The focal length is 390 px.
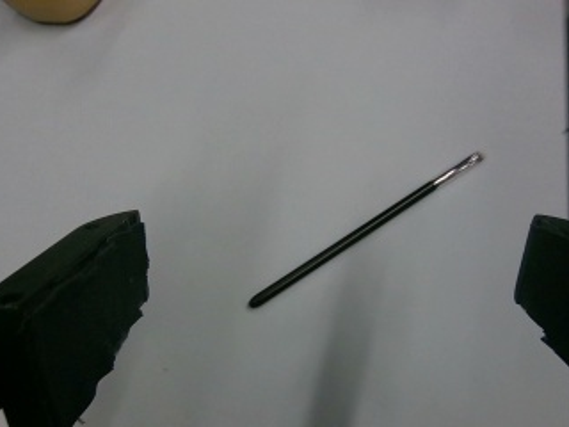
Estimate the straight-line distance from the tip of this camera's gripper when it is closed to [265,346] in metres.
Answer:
0.083

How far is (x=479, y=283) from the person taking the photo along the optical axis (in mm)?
179

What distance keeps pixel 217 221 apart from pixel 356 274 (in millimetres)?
75

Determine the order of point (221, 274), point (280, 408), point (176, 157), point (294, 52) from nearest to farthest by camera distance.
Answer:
point (280, 408) < point (221, 274) < point (176, 157) < point (294, 52)

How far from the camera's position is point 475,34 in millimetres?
245

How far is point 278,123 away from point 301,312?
0.355 feet

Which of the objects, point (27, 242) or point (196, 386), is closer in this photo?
point (196, 386)

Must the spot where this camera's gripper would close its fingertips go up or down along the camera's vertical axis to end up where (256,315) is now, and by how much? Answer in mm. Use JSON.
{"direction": "down", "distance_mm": 41}

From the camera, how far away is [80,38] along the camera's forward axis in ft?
0.860

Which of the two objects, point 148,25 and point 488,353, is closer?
point 488,353

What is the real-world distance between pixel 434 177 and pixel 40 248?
20.9 cm

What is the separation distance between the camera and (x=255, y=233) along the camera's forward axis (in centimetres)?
19.6

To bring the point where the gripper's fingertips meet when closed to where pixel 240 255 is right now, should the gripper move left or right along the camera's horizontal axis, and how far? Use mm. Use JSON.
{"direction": "left", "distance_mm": 35}

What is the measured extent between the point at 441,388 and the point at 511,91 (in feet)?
0.572

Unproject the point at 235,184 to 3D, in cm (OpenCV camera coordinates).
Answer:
(-2.6, -1.6, 20.8)

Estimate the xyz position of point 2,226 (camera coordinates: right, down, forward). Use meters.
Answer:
(-0.150, 0.007, 0.206)

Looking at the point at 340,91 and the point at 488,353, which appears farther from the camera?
the point at 340,91

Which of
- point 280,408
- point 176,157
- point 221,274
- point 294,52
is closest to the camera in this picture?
point 280,408

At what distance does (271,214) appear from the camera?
0.655 feet

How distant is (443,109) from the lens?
22.2cm

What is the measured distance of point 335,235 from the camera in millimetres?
193

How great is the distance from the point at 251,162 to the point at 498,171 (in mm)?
133

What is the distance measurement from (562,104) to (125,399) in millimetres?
278

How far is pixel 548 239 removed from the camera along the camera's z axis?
8.1 centimetres

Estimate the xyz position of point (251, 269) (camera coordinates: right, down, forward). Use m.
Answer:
(-0.016, 0.027, 0.188)

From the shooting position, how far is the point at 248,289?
0.184m

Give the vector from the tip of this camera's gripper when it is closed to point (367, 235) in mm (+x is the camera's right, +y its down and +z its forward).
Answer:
(28, 5, 80)
